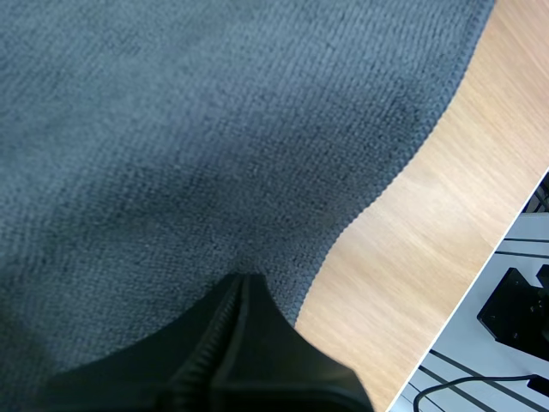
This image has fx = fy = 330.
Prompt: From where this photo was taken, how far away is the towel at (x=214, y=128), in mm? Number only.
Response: 111

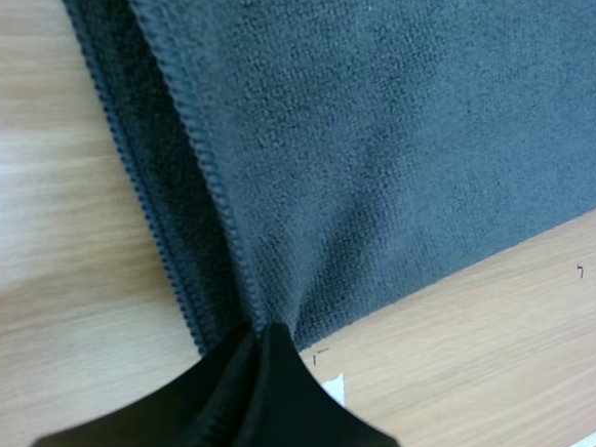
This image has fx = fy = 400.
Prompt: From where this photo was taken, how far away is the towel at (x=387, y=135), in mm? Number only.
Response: 141

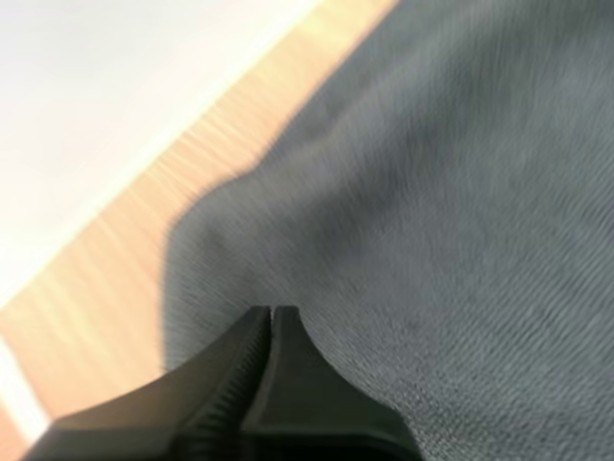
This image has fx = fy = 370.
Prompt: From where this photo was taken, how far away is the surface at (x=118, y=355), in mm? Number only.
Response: 135

